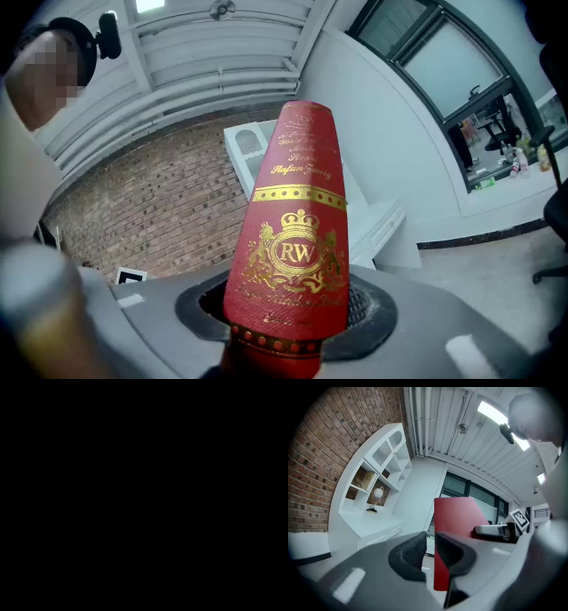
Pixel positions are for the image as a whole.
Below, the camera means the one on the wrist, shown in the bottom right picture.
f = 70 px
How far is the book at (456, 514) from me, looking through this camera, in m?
0.199
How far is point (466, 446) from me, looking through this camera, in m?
1.375
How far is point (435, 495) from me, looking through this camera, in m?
1.710
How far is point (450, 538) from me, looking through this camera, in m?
0.079
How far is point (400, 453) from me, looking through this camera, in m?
1.070
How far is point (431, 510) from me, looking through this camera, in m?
1.608
